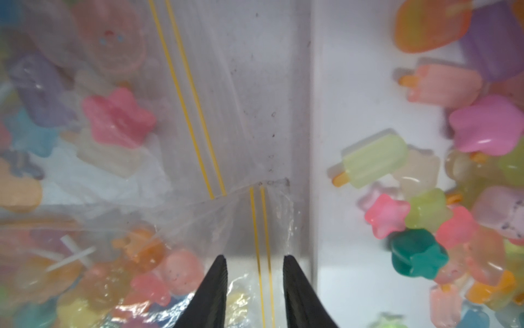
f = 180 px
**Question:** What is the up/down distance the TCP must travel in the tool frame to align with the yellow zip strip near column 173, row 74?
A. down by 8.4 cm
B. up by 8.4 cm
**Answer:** B. up by 8.4 cm

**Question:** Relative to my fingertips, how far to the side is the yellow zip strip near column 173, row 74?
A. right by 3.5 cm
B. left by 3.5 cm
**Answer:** B. left by 3.5 cm

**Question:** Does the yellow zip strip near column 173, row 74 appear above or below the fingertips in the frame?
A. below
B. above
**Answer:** B. above

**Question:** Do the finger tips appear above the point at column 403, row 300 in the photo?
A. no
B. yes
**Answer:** B. yes

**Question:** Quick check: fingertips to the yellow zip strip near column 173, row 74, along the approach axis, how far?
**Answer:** 2.1 cm

